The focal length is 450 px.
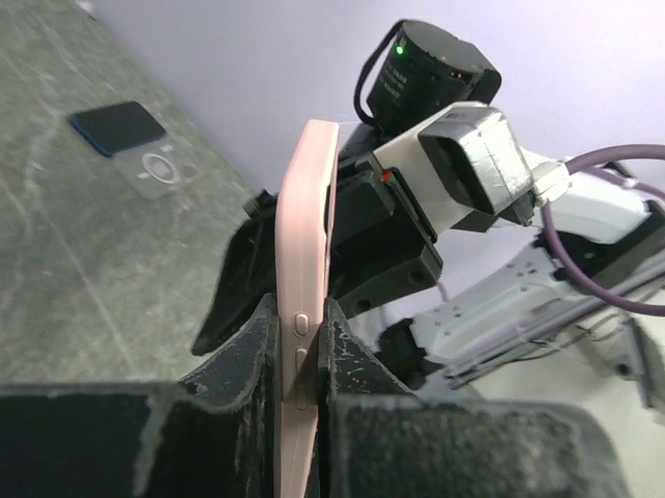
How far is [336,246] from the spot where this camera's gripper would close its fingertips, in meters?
0.099

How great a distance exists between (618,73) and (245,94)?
619mm

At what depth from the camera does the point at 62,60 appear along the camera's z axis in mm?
627

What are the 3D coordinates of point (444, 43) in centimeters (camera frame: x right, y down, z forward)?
(6.5, -12.1, 26.3)

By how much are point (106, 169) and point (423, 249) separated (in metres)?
0.485

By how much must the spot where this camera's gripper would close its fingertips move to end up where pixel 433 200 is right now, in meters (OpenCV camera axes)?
(0.062, -0.044, 0.092)

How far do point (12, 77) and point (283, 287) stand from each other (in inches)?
24.03

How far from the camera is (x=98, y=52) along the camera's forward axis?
70.3 cm

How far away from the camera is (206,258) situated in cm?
61.0

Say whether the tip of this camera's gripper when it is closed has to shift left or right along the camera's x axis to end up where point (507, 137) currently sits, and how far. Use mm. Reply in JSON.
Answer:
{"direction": "right", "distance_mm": 81}

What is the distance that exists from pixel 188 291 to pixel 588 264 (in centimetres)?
45.7

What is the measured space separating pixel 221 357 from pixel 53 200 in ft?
1.581

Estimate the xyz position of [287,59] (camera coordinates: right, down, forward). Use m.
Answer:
(-0.078, -0.328, 0.774)

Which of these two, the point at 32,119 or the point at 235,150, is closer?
the point at 32,119

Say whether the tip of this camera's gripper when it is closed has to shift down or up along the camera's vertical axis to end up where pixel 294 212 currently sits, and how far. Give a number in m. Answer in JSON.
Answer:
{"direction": "up", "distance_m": 0.027}

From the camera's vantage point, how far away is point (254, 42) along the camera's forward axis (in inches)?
30.39

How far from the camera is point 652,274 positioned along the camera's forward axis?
0.778m

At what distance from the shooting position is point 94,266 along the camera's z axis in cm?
46.8

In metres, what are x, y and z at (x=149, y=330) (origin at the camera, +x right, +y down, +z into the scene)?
(-0.196, 0.087, 0.473)

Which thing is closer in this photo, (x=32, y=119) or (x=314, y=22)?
(x=32, y=119)

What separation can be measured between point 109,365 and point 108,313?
2.21 inches

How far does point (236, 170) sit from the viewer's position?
813 millimetres

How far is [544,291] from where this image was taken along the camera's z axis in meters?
0.518

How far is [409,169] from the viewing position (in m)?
0.235

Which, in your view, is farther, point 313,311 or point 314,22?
point 314,22

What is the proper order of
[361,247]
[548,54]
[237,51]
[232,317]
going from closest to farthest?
[232,317], [361,247], [548,54], [237,51]

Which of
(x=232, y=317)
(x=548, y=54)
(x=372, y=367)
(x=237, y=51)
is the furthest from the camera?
(x=237, y=51)
